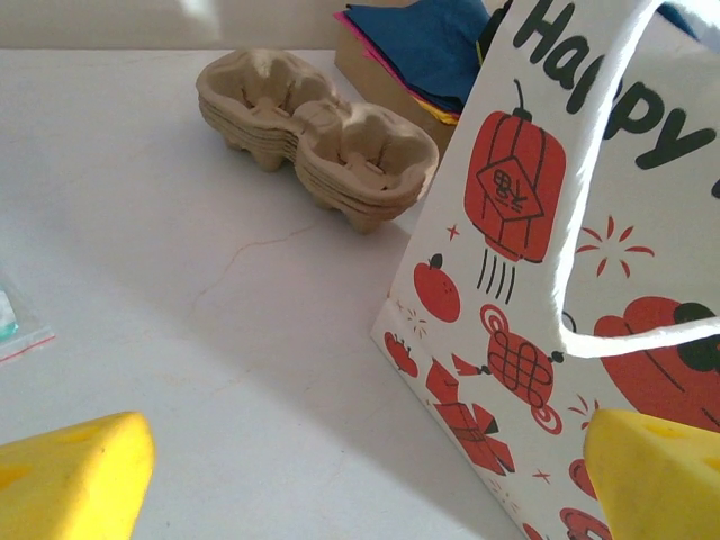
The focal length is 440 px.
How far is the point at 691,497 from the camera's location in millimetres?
65

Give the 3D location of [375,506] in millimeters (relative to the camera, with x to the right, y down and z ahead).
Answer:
(9, 146, 270)

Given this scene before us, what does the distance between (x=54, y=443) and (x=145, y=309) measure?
0.845 ft

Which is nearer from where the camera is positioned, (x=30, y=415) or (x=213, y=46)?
(x=30, y=415)

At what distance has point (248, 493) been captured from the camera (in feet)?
0.855

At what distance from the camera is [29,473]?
0.224 feet

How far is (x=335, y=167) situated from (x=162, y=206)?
152mm

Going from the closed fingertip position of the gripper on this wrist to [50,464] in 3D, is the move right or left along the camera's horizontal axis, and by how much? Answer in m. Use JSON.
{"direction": "left", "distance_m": 0.051}

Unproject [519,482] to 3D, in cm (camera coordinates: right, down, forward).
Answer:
(8.7, 11.7, 24.2)

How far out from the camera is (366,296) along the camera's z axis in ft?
1.176

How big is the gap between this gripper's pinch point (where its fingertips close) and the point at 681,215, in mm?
105

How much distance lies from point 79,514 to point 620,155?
0.506ft

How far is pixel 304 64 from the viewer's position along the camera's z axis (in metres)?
0.408

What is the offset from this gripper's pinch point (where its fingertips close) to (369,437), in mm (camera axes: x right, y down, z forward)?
(4, 77, 200)

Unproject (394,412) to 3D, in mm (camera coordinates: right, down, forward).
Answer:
(23, 99, 307)

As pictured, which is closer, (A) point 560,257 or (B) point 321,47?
(A) point 560,257

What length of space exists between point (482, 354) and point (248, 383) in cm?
16.0

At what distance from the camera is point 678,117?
11.2 centimetres

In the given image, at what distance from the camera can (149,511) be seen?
9.67 inches

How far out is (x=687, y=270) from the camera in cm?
12.7

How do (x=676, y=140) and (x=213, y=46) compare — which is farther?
(x=213, y=46)

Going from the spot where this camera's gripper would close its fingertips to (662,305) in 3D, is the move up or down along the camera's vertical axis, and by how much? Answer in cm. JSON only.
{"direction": "up", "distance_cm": 2.4}

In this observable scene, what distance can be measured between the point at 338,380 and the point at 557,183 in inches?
8.35

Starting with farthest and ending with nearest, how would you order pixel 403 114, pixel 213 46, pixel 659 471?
pixel 213 46 > pixel 403 114 > pixel 659 471

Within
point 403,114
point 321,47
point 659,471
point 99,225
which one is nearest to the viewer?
point 659,471

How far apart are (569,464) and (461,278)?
98 millimetres

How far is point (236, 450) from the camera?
27.3cm
